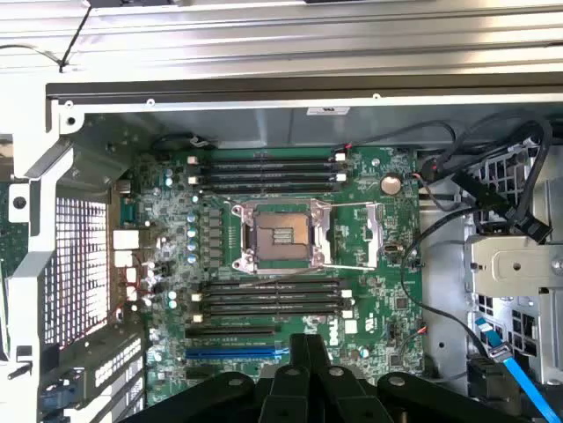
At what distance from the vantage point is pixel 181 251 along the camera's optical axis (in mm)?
358

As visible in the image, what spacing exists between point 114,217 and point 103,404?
0.16m

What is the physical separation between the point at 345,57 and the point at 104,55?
268mm

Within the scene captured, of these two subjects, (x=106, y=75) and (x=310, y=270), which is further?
(x=106, y=75)

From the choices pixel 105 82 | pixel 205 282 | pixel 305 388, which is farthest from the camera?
pixel 205 282

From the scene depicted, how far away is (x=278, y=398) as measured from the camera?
0.09m

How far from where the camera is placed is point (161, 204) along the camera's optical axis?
0.36 meters

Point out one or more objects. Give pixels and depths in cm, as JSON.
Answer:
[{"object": "open CPU socket", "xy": [281, 237], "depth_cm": 35.6}, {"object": "green motherboard", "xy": [381, 172], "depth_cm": 36.0}]

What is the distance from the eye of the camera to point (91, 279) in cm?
29.3

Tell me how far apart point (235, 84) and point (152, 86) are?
0.166ft

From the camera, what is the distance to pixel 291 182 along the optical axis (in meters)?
0.36

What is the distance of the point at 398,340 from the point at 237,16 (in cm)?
38.9

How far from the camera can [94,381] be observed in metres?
0.26

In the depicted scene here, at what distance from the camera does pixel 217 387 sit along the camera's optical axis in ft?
0.33

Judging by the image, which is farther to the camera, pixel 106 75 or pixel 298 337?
pixel 106 75

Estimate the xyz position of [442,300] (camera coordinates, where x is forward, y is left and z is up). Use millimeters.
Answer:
(368, -173, -90)

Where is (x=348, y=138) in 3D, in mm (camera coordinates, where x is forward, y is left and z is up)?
(328, -64, 73)

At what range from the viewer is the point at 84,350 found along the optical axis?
0.28m
